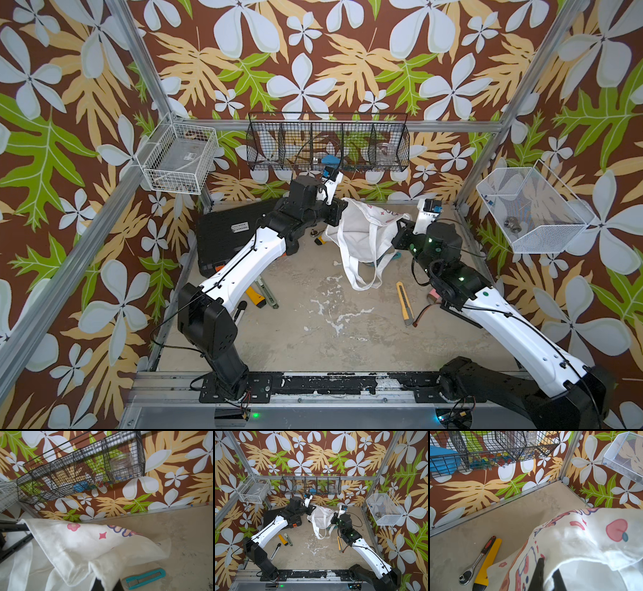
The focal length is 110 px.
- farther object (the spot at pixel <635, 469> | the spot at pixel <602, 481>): the spot at pixel <602, 481>
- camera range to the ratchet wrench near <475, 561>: 0.376 metres
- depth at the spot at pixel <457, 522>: 0.459 metres
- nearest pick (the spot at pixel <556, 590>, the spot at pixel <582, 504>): the spot at pixel <556, 590>
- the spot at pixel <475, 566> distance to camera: 0.370 metres
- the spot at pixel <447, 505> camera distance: 0.415 metres
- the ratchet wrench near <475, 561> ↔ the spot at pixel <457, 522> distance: 0.182 metres
